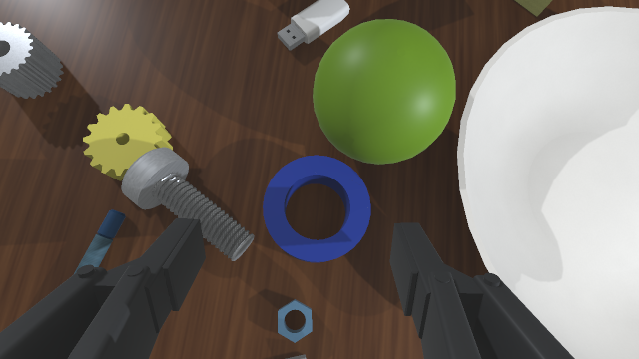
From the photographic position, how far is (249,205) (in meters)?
0.180

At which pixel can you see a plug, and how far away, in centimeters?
(313,22), 20.1 centimeters

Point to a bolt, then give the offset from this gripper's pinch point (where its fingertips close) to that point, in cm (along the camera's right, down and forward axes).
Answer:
(182, 199), offset (-5.4, -1.6, 1.6)

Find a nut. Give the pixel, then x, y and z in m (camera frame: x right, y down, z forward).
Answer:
[289, 331], at (-0.014, 0.071, 0.158)

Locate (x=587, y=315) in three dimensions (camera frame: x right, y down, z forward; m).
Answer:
(0.130, 0.066, 0.165)

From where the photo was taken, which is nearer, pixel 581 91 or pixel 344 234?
pixel 344 234

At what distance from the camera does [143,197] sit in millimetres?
156

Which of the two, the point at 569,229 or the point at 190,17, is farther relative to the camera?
the point at 190,17

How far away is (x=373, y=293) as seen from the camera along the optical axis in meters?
0.172

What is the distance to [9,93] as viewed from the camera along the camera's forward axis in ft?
0.620

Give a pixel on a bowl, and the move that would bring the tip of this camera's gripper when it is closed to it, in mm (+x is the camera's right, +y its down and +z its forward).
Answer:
[561,176], offset (145, -28, 49)

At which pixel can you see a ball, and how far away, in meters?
(384,91), 0.131 meters

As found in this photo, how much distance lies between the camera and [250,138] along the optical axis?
7.48 inches

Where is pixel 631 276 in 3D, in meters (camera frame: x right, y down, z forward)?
(0.163, 0.051, 0.177)

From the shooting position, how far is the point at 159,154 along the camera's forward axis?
15.7 cm

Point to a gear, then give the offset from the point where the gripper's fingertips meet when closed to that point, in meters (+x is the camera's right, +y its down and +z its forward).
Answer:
(119, 134), offset (-0.092, -0.048, 0.030)

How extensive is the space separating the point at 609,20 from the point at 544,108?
2.04 inches

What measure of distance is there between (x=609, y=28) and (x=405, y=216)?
0.492 feet

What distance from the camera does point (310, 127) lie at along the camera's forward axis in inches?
7.62

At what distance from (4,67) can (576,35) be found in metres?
0.297

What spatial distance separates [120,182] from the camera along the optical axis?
180 millimetres

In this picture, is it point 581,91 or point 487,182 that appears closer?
point 487,182

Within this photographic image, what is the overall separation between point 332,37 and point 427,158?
94 millimetres
